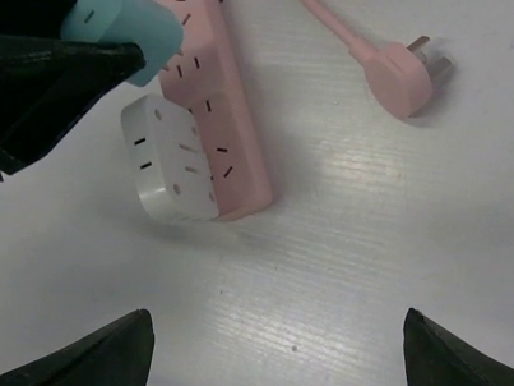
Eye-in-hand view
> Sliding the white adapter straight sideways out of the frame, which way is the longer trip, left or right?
right
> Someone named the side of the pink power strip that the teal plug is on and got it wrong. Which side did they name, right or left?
right
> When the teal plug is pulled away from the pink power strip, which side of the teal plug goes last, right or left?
right
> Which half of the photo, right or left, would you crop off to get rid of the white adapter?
left
